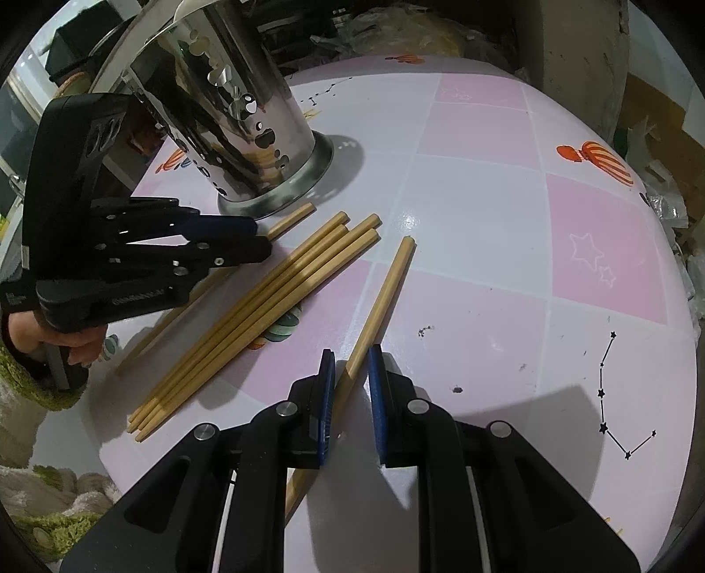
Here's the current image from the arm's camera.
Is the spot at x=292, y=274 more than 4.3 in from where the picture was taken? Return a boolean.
True

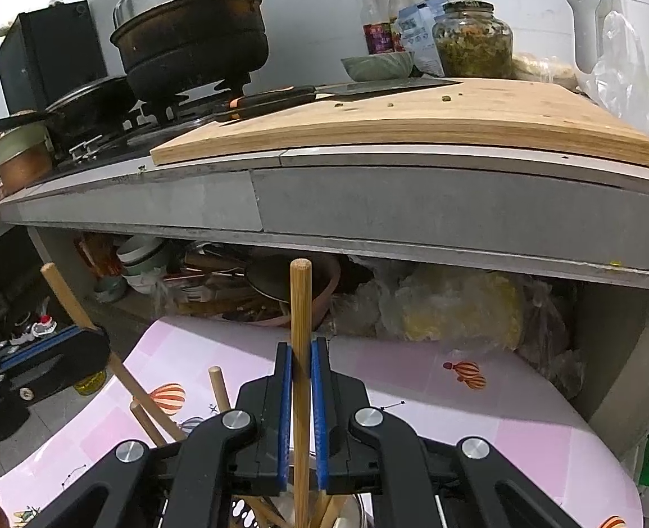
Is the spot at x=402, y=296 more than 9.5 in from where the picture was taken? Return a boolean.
True

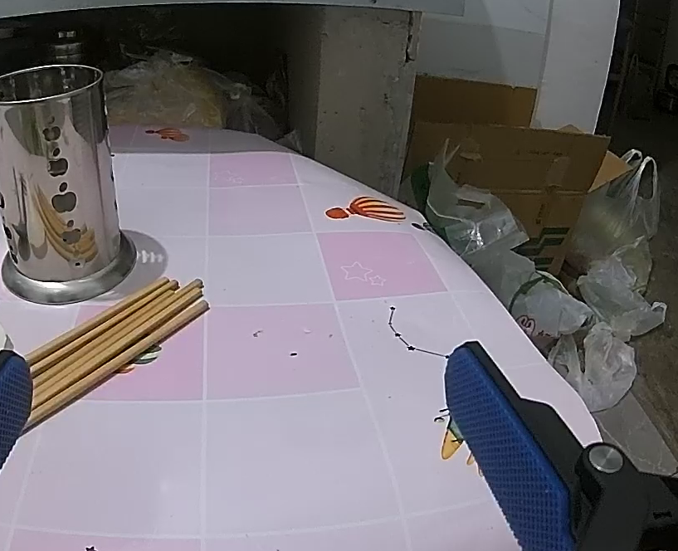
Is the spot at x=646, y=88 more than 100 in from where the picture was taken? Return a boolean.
True

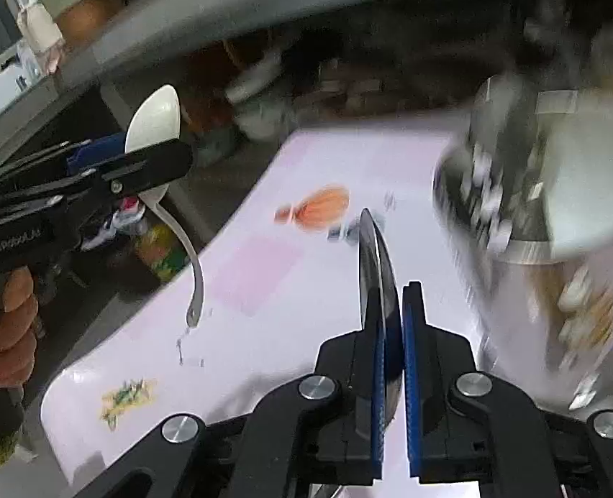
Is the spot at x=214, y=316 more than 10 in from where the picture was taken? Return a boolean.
True

